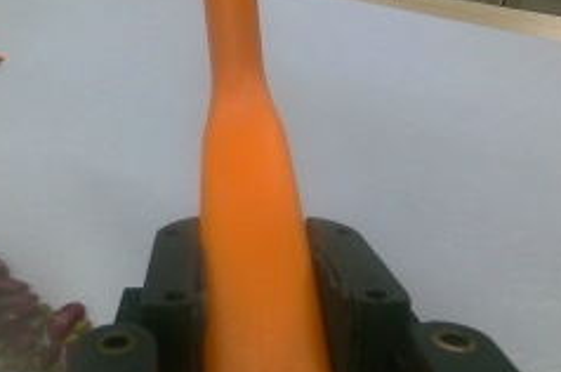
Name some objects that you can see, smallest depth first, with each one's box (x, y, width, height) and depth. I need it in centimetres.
1. red bean: [40, 344, 24, 26], 16.3 cm
2. red bean: [7, 325, 28, 28], 16.9 cm
3. red bean: [47, 301, 38, 40], 17.4 cm

